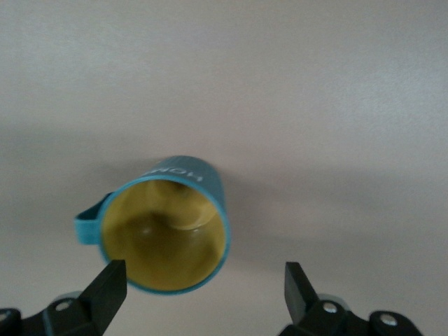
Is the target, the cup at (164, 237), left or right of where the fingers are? left
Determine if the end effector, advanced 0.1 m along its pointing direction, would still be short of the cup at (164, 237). nope
